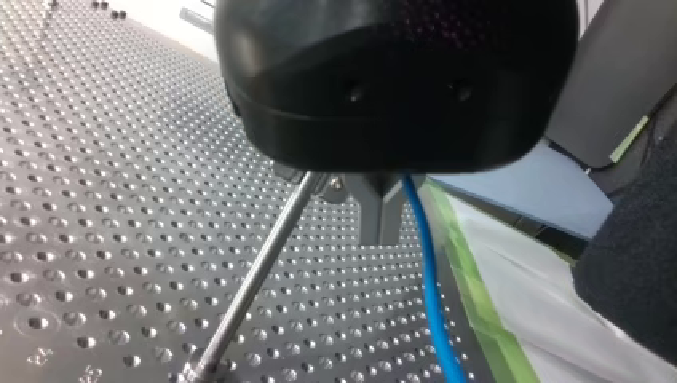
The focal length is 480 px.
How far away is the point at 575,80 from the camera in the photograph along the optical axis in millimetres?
1364

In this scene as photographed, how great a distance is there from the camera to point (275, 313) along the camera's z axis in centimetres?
28.4

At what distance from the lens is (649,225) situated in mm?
727

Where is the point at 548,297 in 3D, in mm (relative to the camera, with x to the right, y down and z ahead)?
(267, 119, 635)

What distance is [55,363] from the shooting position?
0.19m

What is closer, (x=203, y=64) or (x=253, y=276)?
(x=253, y=276)

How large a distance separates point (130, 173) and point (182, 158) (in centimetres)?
6.9

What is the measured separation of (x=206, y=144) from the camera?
1.513 ft

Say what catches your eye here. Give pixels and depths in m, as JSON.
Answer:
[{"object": "upright post", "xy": [256, 270], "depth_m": 0.199}]

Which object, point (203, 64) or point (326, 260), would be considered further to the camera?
point (203, 64)

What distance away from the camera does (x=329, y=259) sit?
1.259 feet

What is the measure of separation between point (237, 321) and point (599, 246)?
740 millimetres

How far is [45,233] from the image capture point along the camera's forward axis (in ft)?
0.81

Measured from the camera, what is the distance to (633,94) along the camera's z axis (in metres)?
1.20

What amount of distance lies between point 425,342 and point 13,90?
13.96 inches

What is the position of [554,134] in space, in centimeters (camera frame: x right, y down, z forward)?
(60.2, -20.5, 139.1)

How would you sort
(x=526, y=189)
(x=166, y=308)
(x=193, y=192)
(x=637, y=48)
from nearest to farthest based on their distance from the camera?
(x=166, y=308) → (x=193, y=192) → (x=526, y=189) → (x=637, y=48)

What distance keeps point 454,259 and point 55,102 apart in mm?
401
